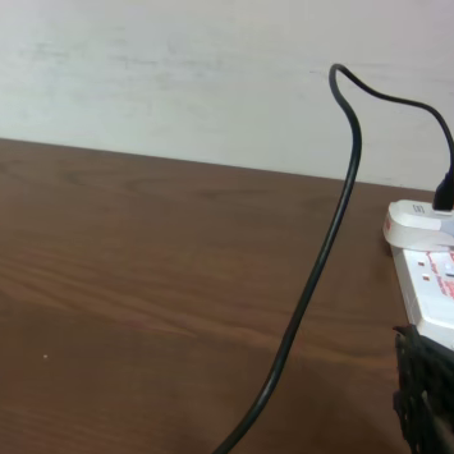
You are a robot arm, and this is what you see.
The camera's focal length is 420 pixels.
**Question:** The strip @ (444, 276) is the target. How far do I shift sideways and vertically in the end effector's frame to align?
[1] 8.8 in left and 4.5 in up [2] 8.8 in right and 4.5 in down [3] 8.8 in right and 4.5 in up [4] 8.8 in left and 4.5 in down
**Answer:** 2

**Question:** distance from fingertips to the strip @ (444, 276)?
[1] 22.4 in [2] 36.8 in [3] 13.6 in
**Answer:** 3

